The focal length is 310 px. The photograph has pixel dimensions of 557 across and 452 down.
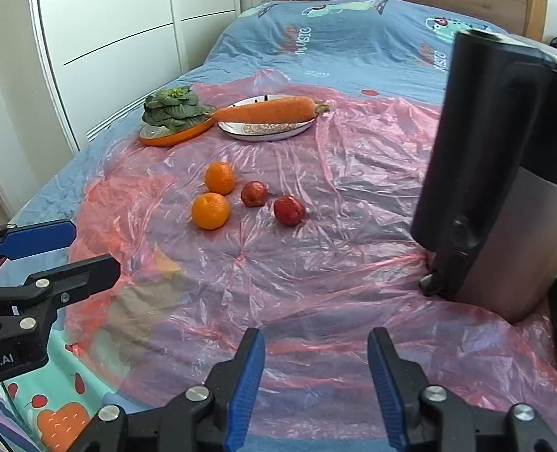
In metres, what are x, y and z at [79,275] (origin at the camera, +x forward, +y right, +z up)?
(0.126, -0.098, -0.021)

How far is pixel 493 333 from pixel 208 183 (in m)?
0.370

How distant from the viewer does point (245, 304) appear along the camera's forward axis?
0.889 ft

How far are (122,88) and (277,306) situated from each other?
1235 mm

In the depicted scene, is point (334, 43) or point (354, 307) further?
point (334, 43)

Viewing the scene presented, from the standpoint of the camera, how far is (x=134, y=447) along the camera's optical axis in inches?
2.42

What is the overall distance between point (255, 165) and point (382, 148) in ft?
0.619

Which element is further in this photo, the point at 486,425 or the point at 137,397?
the point at 137,397

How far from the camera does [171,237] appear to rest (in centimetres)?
35.2

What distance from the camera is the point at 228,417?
2.71 inches

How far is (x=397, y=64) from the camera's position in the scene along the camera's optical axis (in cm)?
86.7

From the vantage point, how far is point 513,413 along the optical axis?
0.168 ft

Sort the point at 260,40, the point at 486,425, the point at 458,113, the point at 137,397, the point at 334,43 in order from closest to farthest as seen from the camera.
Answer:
the point at 486,425
the point at 458,113
the point at 137,397
the point at 334,43
the point at 260,40

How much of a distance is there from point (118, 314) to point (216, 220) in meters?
0.153

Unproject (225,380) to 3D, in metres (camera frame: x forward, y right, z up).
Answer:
(0.084, -0.017, -0.046)

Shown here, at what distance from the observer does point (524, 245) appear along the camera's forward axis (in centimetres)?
17.2

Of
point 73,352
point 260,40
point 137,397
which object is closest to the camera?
point 137,397

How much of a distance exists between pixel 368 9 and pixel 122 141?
3.472 feet

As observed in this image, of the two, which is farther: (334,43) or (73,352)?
(334,43)

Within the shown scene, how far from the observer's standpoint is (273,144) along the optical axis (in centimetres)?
48.1

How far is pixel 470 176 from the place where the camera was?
14.4 cm

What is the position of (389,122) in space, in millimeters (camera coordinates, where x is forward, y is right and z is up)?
(516, 197, 196)

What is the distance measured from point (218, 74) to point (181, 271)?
2.642ft
